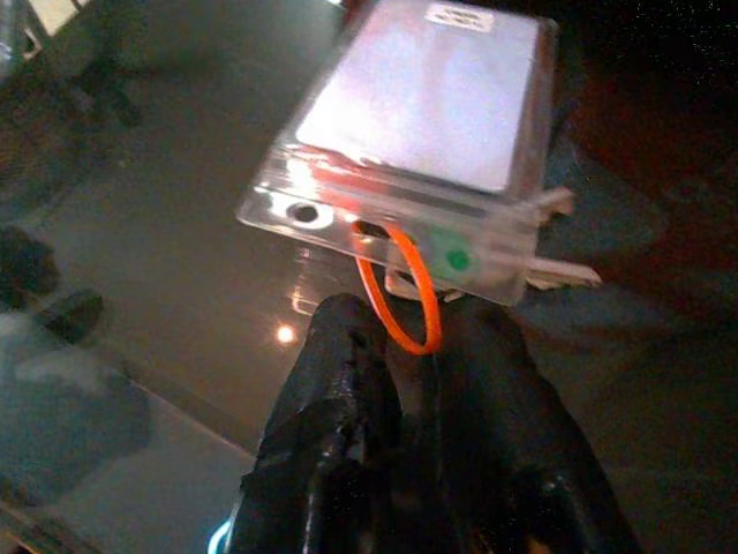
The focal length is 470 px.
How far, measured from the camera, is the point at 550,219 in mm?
132

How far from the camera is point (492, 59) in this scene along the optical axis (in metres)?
0.13

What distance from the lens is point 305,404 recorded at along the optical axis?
0.211ft

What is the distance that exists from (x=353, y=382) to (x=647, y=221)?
113 millimetres

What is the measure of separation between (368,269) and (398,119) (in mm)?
40

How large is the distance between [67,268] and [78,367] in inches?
1.18

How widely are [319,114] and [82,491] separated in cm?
10.4

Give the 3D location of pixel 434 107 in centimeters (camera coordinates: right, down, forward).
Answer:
(1.7, -4.3, 12.3)

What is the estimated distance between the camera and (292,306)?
4.81 inches

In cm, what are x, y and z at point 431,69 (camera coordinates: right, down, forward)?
(1.7, -5.5, 12.9)

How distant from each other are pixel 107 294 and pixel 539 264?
11.4 cm

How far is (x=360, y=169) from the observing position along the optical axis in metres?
0.11

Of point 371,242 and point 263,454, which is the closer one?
point 263,454

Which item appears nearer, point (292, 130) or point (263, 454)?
point (263, 454)

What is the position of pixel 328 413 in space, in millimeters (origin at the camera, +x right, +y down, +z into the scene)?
(-5, 19, 61)

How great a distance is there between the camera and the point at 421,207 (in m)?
0.11

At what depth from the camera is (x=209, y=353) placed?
116 mm

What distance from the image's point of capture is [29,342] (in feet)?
0.39

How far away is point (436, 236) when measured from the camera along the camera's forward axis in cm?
10.5

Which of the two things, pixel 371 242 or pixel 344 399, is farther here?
pixel 371 242
